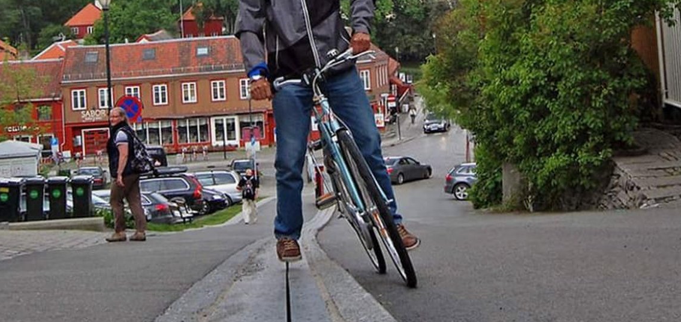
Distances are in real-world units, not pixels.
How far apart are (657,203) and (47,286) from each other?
9.96 m

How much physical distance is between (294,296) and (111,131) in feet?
26.6

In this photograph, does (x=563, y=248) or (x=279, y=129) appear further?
(x=563, y=248)

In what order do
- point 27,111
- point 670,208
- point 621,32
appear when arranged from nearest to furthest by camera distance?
point 670,208 → point 621,32 → point 27,111

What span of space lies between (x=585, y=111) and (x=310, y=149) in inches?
423

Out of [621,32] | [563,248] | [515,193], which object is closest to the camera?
[563,248]

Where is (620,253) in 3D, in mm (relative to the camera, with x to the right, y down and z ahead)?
(1932, 642, 7137)

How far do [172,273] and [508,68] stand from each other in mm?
11895

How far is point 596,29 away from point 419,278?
11.2 metres

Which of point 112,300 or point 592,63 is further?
point 592,63

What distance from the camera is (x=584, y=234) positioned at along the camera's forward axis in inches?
371

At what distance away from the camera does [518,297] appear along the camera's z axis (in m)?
5.11

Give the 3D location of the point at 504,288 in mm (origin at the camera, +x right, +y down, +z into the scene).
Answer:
(871, 675, 5475)

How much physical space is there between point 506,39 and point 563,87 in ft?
8.36

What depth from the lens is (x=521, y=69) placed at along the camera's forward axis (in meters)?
17.3

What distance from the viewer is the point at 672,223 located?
416 inches

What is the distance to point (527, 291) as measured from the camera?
532 centimetres

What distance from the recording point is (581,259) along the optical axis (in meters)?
6.80

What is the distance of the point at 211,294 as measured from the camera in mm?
5797

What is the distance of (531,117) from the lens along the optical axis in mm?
17605

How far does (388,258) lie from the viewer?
643 cm

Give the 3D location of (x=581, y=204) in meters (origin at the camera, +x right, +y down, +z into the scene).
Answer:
(4.01, 0.73, 17.20)

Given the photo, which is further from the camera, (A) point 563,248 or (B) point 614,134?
(B) point 614,134
